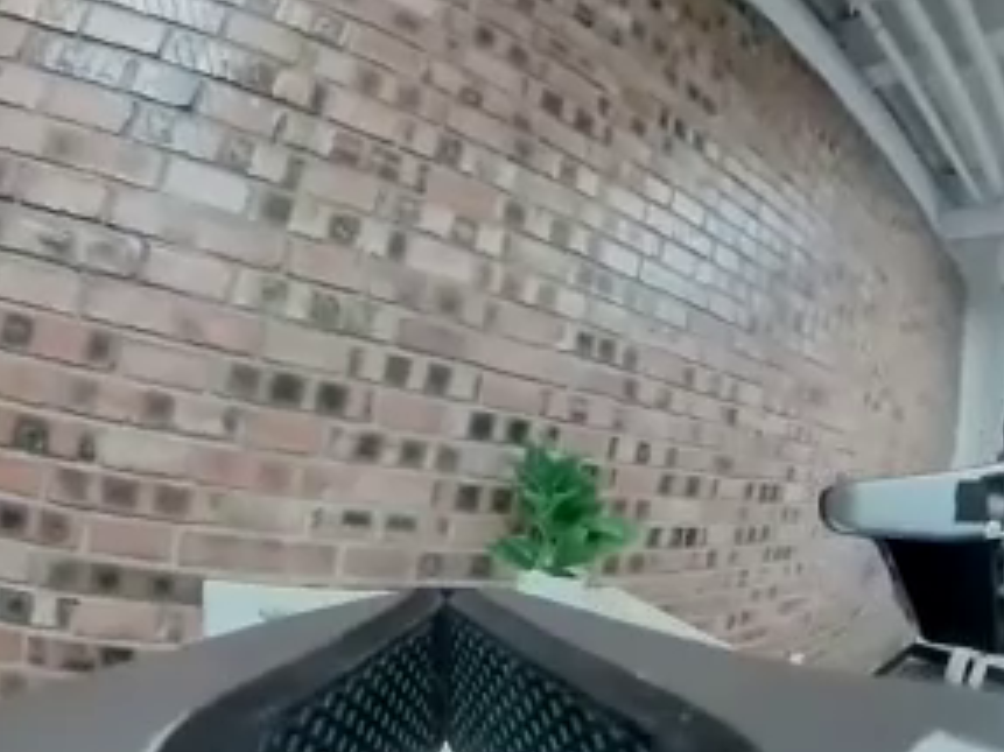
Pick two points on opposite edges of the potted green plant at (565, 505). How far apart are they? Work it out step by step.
Physical size ≈ 18.4 cm
Edge pixels: (509, 562), (596, 475)
Size in pixels = √((596 - 509)² + (562 - 475)²) = 123 px
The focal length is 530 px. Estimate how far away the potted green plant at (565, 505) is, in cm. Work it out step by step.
Depth = focal length · physical size / size in pixels = 530 · 18.4 / 123 = 79.3 cm
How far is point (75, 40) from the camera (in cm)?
57.0
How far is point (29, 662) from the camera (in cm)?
55.5
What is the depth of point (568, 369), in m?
0.941
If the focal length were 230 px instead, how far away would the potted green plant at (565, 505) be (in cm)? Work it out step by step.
Depth = focal length · physical size / size in pixels = 230 · 18.4 / 123 = 34.4 cm
